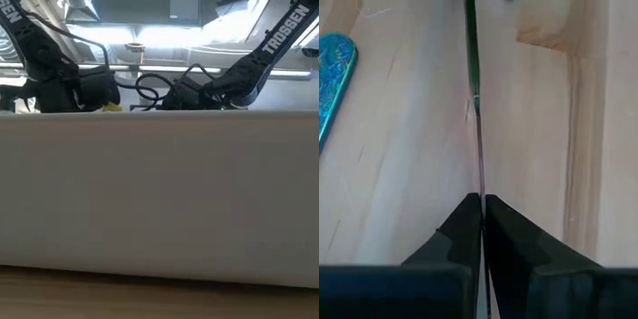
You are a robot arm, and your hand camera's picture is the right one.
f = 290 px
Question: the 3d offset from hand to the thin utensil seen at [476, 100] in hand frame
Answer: left 0.3 cm, up 3.6 cm, forward 2.9 cm

